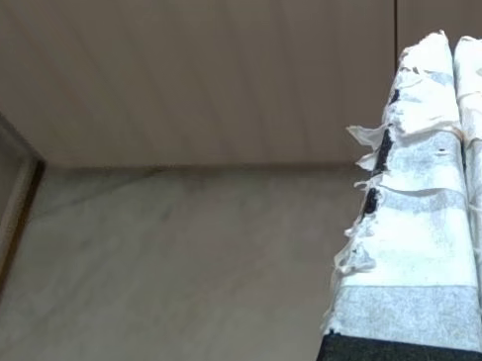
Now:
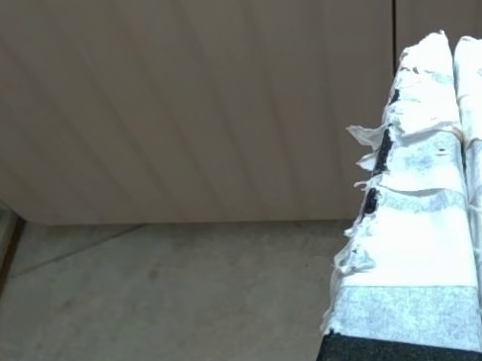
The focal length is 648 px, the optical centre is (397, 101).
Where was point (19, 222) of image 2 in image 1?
[39, 164]
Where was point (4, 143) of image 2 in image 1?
[31, 78]
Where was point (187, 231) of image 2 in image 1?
[198, 177]
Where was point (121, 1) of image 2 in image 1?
out of view
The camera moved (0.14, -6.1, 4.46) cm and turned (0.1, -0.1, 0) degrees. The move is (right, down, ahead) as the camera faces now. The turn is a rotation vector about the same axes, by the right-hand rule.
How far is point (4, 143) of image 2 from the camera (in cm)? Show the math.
Match in image 1: (31, 78)
Lens distortion: small
With the camera's turn undone = (31, 78) rotated by (-0.1, 0.1, 0) degrees = (33, 79)
Parallax in y = 79 - 143 = -64 px
Pixels from centre = 79 - 101 = -22 px
Depth = (focal length * move down - pixels from centre * move ahead) / parallax = (648 * (-6.1) - (-22) * 4.46) / (-64) = (-3952.8 - (-98.12)) / (-64) = -3854.68 / (-64) = 60.2 cm
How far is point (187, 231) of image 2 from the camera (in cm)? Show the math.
Match in image 1: (198, 177)
Lens distortion: small
With the camera's turn undone = (198, 177) rotated by (-0.1, 0.1, 0) degrees = (199, 178)
Parallax in y = 178 - 231 = -53 px
Pixels from centre = 178 - 101 = 77 px
Depth = (focal length * move down - pixels from centre * move ahead) / parallax = (648 * (-6.1) - 77 * 4.46) / (-53) = (-3952.8 - 343.42) / (-53) = -4296.22 / (-53) = 81.1 cm
